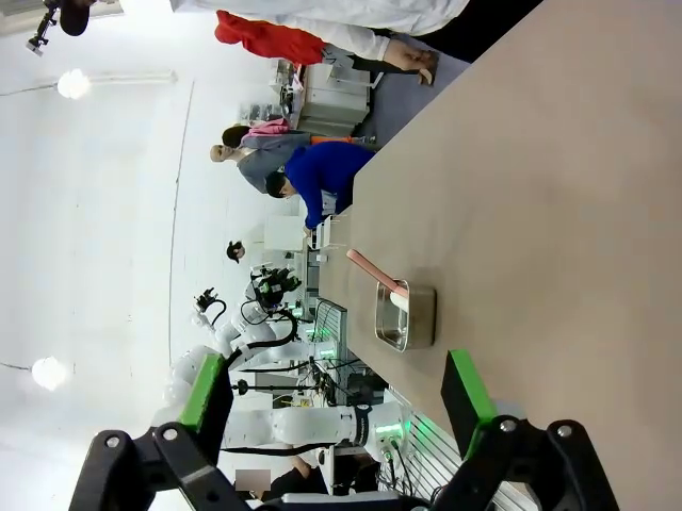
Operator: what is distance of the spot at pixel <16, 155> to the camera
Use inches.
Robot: Roughly 137.6 in from the viewpoint.
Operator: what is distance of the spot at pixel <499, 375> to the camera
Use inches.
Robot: Roughly 18.1 in from the viewpoint.
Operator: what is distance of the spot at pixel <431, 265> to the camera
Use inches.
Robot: Roughly 27.5 in from the viewpoint.
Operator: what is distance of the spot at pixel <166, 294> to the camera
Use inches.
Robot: Roughly 164.5 in from the viewpoint.
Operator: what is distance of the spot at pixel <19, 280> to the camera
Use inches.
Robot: Roughly 142.5 in from the viewpoint.
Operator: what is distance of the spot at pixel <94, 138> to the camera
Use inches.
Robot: Roughly 149.7 in from the viewpoint.
